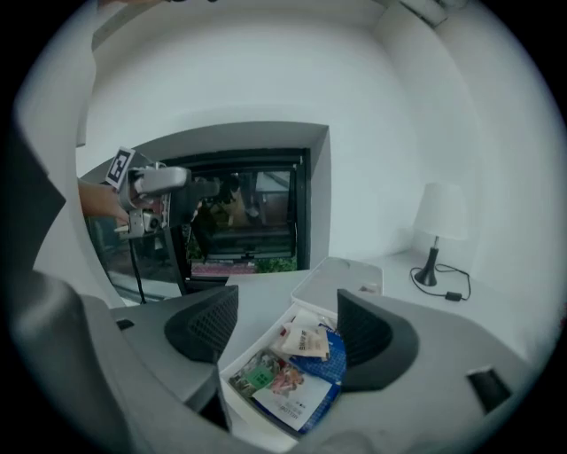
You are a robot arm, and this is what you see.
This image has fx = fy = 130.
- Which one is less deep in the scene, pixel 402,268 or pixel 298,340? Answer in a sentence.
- Between pixel 402,268 and pixel 298,340, the one more in the foreground is pixel 298,340.
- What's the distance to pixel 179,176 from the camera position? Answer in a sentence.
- The image puts pixel 179,176 at a depth of 13.2 cm.
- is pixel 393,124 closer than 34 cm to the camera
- No.
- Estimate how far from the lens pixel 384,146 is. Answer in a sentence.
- Pixel 384,146 appears at a camera distance of 49.6 cm.
